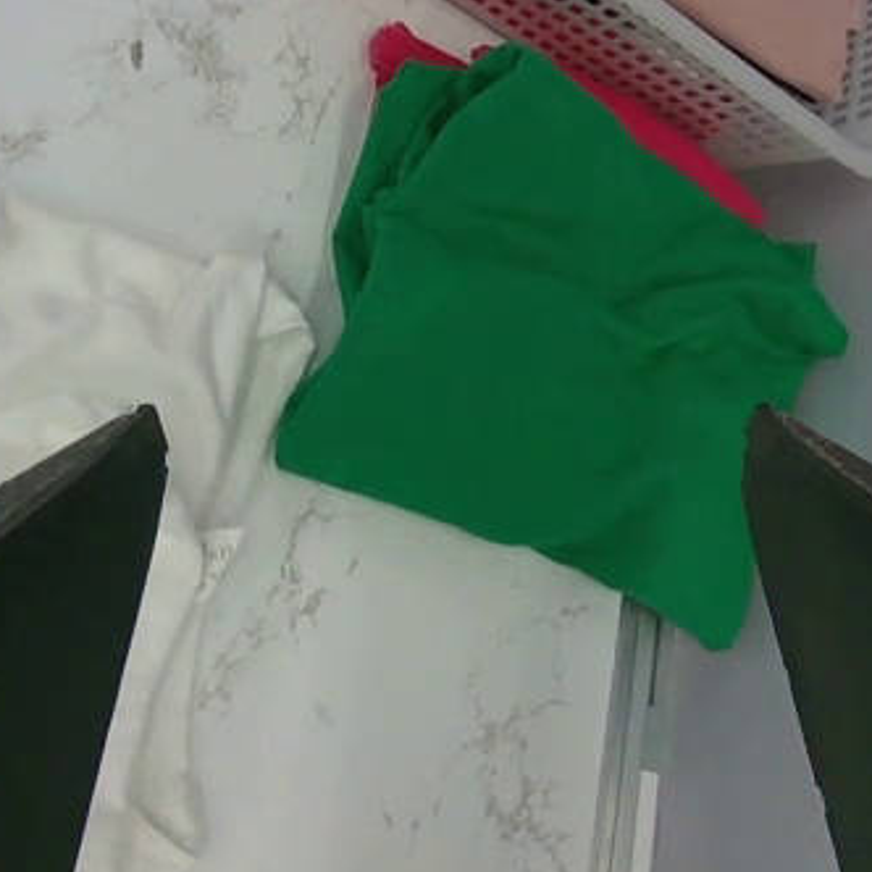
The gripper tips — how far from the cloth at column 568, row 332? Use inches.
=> It measures 10.8 inches.
